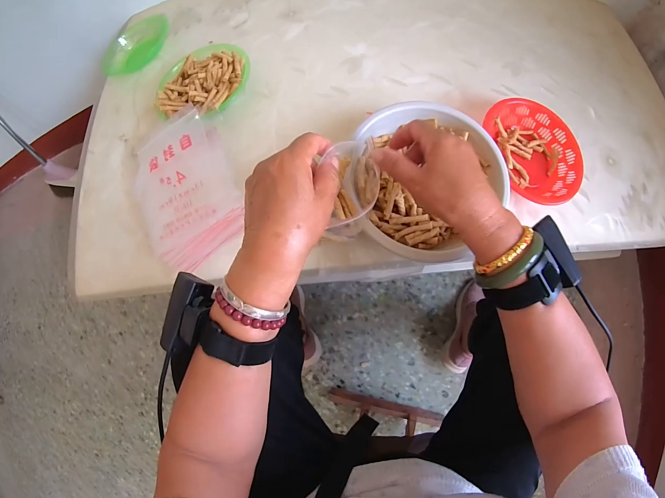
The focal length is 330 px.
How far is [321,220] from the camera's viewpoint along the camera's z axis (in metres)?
0.247

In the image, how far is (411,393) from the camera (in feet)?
2.540

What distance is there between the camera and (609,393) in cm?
19.7

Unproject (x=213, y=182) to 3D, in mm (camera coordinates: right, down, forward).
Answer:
(-162, -93, 422)

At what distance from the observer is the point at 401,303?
2.714 feet

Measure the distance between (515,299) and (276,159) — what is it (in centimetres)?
22.1

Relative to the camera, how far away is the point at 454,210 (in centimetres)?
24.6

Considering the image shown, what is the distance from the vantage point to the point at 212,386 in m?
0.240

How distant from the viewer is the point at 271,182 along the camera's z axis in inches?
9.44

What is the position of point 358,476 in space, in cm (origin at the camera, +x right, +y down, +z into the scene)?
(2.8, 26.4, 31.6)

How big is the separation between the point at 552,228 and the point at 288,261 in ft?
0.797

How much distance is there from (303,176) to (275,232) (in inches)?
1.85

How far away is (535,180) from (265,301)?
1.336 ft

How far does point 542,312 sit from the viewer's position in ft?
0.747

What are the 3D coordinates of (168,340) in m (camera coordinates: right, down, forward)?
(-0.148, 0.078, 0.259)

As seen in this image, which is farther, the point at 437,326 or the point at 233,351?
the point at 437,326

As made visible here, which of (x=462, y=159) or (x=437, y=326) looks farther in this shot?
(x=437, y=326)

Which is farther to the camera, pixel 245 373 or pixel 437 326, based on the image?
pixel 437 326

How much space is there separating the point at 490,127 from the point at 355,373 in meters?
0.655

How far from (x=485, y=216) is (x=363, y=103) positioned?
0.296 metres

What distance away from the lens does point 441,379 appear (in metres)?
0.768
